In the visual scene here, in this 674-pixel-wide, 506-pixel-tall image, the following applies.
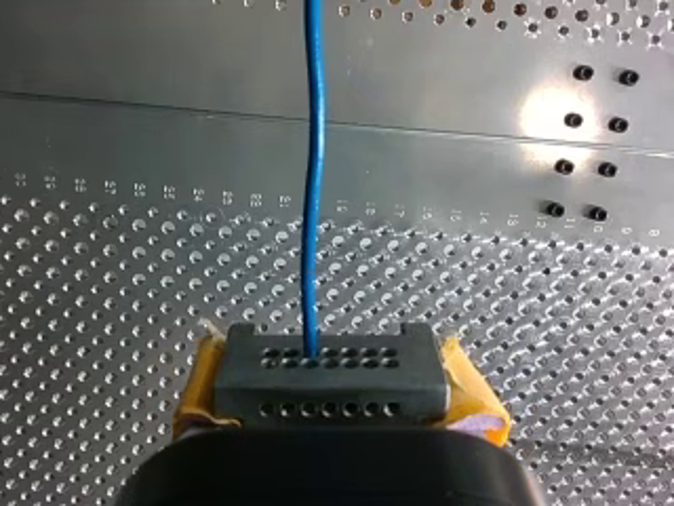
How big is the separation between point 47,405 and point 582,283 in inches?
16.22

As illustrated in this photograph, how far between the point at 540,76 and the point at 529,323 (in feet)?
0.571

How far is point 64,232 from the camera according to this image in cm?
44.2

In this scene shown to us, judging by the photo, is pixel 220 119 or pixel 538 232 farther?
pixel 538 232

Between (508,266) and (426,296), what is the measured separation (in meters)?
0.062

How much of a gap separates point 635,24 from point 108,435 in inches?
18.56

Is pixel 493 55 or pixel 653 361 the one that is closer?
pixel 493 55

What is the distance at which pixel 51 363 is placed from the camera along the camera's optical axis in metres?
0.468

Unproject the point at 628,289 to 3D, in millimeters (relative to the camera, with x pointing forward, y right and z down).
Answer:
(466, 211, 27)

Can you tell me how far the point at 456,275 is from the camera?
1.506 ft

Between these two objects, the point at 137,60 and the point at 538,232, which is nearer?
the point at 137,60

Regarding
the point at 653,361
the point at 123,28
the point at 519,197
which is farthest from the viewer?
the point at 653,361

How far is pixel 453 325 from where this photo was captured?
1.541ft

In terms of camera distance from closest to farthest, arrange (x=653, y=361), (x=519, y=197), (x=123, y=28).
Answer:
(x=123, y=28)
(x=519, y=197)
(x=653, y=361)

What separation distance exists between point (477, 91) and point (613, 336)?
20.9cm

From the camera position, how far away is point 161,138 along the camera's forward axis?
42.6 centimetres

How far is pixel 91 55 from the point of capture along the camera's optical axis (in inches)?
16.12

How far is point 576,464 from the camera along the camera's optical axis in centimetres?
50.7

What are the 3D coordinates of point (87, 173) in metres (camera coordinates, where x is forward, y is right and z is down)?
(0.430, -0.170, -0.054)

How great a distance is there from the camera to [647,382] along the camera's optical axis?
0.488 metres

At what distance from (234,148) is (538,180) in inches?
8.20

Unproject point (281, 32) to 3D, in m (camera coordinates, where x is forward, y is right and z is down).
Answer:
(0.410, -0.036, -0.141)

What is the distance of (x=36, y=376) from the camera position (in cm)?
47.0
